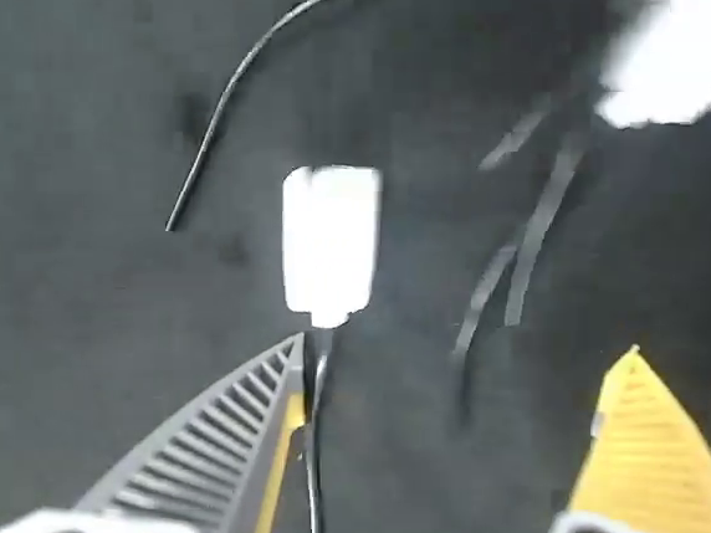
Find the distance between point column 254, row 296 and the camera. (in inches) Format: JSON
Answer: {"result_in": 9.4}
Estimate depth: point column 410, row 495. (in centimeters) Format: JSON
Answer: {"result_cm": 25.1}
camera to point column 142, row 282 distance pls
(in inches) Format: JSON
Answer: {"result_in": 9.6}
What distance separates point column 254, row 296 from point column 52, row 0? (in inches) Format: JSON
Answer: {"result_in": 5.4}
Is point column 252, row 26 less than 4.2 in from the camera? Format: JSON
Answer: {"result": false}
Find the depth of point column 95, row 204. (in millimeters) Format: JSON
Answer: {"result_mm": 233}
